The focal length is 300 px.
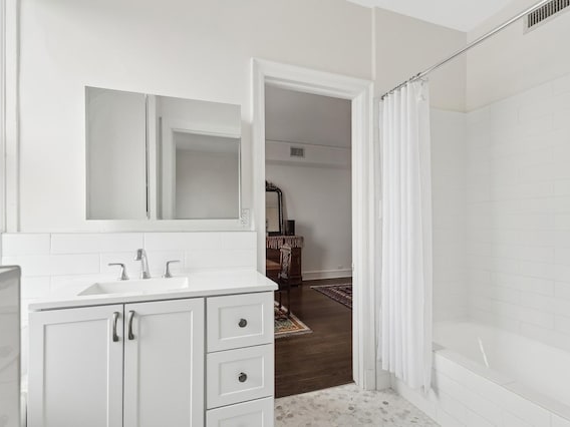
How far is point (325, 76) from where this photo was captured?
2.13 metres

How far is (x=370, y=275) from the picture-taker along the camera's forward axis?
7.34ft

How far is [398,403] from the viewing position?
202 centimetres

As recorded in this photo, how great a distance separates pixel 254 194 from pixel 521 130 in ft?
6.50

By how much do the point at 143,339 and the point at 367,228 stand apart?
160 centimetres

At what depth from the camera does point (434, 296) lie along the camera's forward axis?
243 cm

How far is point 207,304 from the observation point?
4.52 feet

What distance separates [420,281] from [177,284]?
145cm

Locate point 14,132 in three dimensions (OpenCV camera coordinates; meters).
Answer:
(-1.36, -0.41, 1.59)

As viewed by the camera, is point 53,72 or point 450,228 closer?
point 53,72

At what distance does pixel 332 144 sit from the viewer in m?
6.02

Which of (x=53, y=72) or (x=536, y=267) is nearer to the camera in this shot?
(x=53, y=72)

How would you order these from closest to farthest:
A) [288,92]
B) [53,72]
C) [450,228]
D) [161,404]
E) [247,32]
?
[161,404], [53,72], [247,32], [450,228], [288,92]

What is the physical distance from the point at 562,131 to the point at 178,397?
8.70 ft

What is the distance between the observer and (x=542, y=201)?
6.54 feet

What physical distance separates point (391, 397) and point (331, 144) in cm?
475

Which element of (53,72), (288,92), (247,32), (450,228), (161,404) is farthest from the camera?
(288,92)

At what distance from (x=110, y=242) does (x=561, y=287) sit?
2745mm

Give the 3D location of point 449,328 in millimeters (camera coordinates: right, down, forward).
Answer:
(1295, 905, 2335)

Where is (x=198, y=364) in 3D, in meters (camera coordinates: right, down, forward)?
(-0.38, 0.66, 1.35)

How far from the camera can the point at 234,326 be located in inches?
55.7

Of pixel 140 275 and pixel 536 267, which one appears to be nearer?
pixel 140 275

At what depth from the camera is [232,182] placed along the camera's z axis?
189cm
